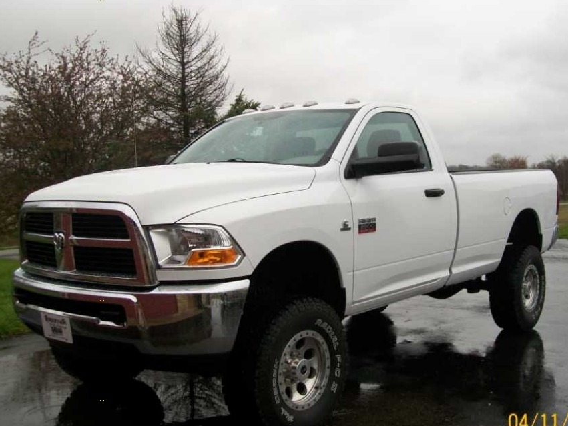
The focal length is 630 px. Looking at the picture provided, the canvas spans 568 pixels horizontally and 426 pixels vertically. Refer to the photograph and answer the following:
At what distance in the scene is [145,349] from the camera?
334cm

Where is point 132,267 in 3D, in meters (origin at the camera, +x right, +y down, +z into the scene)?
(-0.80, 0.29, 3.38)

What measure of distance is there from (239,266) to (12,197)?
458 inches

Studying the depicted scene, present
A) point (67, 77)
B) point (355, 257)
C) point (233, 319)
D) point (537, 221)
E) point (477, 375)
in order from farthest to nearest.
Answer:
point (67, 77) → point (537, 221) → point (477, 375) → point (355, 257) → point (233, 319)

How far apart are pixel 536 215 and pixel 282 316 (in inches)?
154

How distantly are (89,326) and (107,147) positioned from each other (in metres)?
9.47

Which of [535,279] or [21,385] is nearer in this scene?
[21,385]

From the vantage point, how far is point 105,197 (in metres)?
3.51

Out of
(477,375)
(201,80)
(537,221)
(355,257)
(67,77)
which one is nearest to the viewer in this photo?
(355,257)

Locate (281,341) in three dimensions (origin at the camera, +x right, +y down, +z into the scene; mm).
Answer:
(-15, 728, 3587)

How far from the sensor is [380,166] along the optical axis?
4.20 m

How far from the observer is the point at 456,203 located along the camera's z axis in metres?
5.28

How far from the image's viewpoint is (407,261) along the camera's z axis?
4693 mm

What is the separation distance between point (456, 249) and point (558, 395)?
1.40 metres

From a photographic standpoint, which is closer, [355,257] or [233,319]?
[233,319]

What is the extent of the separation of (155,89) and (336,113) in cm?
1303

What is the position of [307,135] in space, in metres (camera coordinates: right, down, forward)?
(0.17, -0.58, 4.71)

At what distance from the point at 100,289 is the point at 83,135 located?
984 cm

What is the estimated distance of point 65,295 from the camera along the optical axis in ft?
11.8

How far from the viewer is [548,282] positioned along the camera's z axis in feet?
30.1

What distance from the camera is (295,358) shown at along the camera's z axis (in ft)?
12.4

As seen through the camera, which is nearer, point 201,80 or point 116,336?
point 116,336

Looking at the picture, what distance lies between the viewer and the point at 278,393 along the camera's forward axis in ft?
11.8
